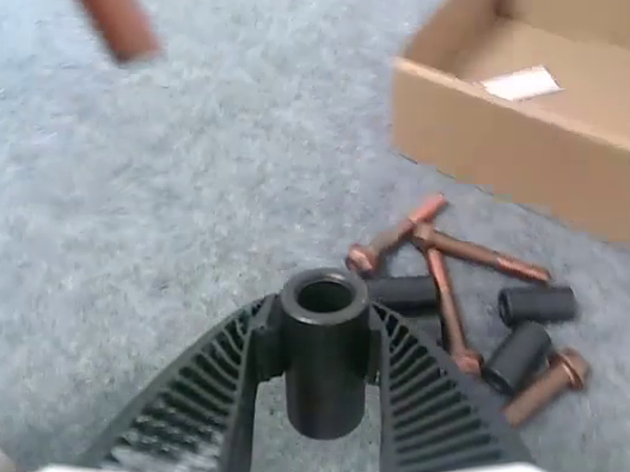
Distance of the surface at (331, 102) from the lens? About 38.4 cm.
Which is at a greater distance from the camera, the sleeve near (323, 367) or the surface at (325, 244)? The surface at (325, 244).
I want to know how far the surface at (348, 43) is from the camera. About 42.4 cm.
